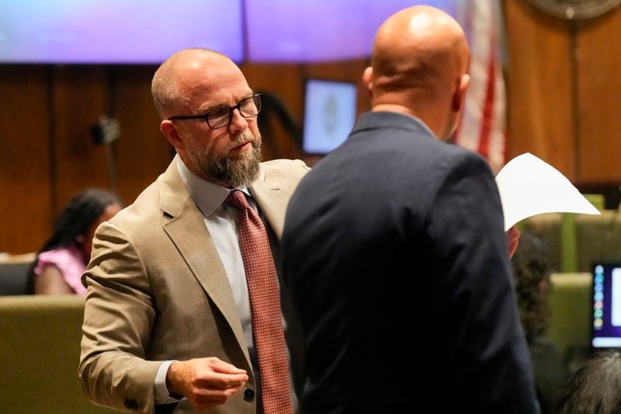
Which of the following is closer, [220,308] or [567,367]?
[220,308]

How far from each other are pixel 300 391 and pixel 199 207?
45cm

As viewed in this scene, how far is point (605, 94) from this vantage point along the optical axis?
1253 cm

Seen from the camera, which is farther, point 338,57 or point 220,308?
point 338,57

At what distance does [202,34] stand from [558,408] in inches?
312

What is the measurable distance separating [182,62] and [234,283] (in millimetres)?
526

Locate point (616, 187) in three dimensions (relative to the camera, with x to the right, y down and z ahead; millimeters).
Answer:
(1882, -119, 11531)

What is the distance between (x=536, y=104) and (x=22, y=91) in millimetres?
3428

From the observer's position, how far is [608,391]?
3.67 meters

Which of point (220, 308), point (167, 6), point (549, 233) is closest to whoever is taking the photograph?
point (220, 308)

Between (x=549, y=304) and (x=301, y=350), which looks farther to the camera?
(x=549, y=304)

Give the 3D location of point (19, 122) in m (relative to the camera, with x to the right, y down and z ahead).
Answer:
(-1.81, -0.52, 11.64)

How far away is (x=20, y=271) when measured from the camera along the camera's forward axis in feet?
28.3

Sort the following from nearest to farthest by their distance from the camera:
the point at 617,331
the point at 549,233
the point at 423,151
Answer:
1. the point at 423,151
2. the point at 617,331
3. the point at 549,233

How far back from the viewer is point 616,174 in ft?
41.6

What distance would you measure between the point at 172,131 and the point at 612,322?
3.11m

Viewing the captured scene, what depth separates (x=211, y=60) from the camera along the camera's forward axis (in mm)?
4035

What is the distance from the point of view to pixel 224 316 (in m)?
3.74

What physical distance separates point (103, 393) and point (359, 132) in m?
1.10

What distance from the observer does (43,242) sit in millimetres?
11797

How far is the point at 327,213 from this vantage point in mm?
2779

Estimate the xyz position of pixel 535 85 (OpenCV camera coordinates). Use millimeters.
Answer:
(1501, -814, 12531)

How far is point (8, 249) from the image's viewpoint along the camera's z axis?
11781 mm
